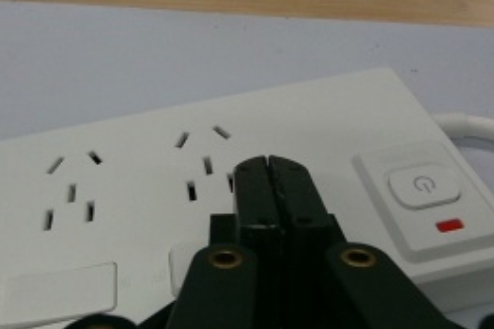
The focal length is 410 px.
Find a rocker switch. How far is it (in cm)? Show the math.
Pixel: (426, 193)
Edge pixels: (392, 192), (455, 180)
Apparent span = √((455 − 392)² + (192 − 180)²) = 64 px
Actual span ≈ 1.8 cm
Distance = focal length × actual span ÷ apparent span = 410 × 1.8 ÷ 64 = 11.5 cm
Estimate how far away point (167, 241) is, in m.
0.11
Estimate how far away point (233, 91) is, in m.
0.20
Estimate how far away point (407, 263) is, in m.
0.10
